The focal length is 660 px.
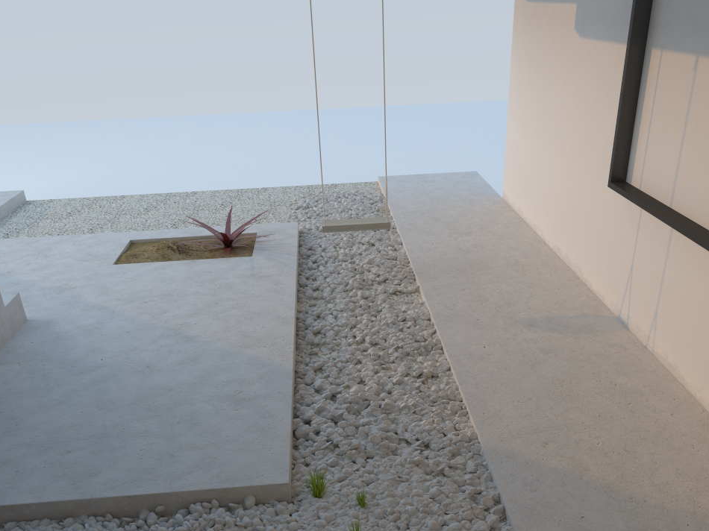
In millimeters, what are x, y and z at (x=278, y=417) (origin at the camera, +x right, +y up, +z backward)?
(-346, -691, -2958)

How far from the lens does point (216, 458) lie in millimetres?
2695

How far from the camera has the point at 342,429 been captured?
3.00m

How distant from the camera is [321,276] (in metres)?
4.74

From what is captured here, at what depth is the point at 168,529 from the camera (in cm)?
242

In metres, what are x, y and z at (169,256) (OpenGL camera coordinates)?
(-1.38, 0.06, -4.98)

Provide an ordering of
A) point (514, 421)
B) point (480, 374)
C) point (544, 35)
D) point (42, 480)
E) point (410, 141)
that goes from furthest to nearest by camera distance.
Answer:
1. point (410, 141)
2. point (544, 35)
3. point (480, 374)
4. point (514, 421)
5. point (42, 480)

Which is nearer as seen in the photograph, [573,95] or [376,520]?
[376,520]

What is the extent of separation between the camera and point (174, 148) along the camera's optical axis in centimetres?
1265

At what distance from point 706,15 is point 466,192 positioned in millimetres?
3626

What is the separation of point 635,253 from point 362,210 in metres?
2.95

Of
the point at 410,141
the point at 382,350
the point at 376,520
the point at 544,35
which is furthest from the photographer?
the point at 410,141

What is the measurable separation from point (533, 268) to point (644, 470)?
87.0 inches

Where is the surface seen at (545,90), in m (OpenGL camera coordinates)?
(1.41, 1.28, -5.00)

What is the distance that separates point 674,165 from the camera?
3184 millimetres

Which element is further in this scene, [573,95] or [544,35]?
[544,35]

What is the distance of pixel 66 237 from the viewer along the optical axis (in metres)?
5.51

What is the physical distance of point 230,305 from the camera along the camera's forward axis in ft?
13.5

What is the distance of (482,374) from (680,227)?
115cm

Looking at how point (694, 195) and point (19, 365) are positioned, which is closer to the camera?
point (694, 195)

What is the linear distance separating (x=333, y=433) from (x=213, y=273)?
2.08 metres

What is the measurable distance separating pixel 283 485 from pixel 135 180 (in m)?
8.73

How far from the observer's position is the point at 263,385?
322cm
